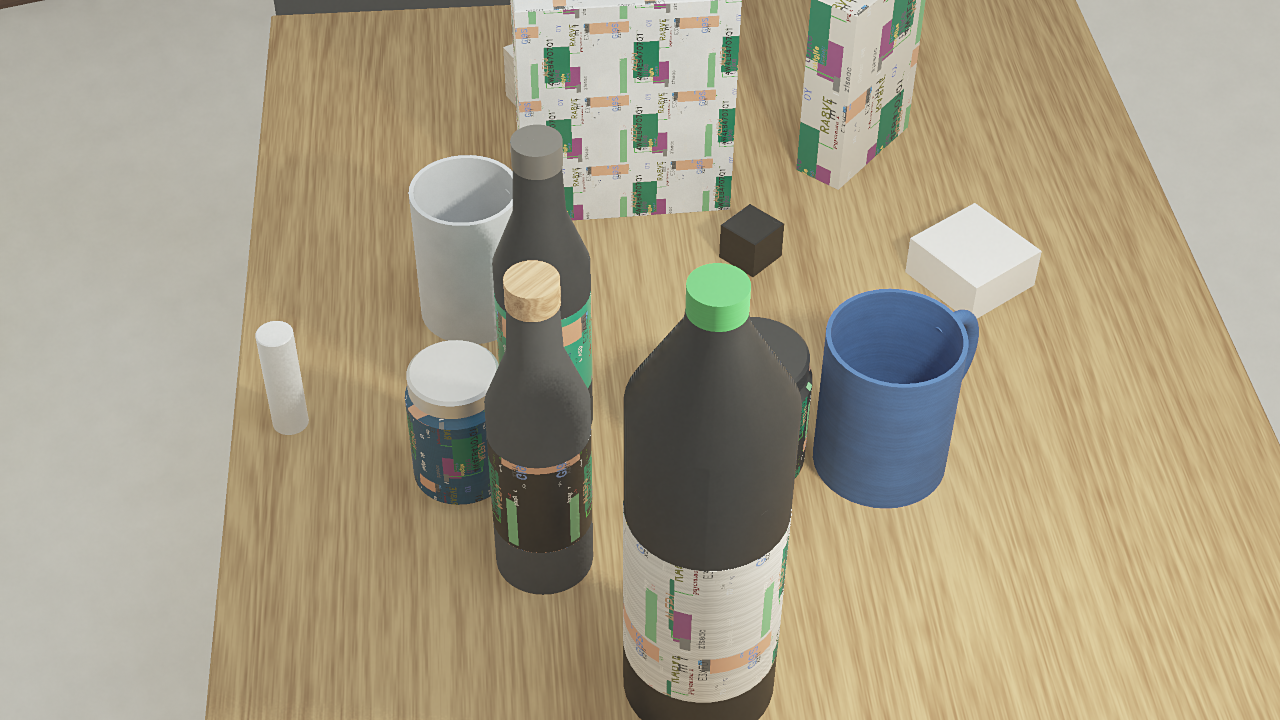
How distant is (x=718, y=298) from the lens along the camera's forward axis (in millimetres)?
832

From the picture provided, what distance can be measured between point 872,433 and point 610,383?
205 mm

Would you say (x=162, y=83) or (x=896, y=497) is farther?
(x=162, y=83)

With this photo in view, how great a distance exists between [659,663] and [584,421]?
14.0 centimetres

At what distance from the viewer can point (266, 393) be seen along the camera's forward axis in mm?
1219

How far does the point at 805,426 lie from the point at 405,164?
428mm

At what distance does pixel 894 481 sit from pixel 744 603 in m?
0.223

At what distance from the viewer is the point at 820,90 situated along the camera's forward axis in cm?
132.6

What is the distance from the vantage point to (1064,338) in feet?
4.139

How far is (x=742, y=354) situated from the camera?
850 millimetres

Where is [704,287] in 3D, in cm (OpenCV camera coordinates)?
(3.0, -3.3, 83.7)

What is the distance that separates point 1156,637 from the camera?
1081 mm

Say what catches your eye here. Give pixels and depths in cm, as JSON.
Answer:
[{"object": "cube", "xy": [751, 240], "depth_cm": 128.4}, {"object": "box", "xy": [972, 261], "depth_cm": 126.7}]

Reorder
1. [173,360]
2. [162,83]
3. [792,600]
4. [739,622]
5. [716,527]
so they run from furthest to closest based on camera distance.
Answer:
[162,83]
[173,360]
[792,600]
[739,622]
[716,527]

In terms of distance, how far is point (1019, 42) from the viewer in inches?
59.54

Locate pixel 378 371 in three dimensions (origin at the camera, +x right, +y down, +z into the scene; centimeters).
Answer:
(-17.8, 0.8, 123.4)

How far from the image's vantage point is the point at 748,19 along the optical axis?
60.37 inches

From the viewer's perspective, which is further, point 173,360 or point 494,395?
point 173,360
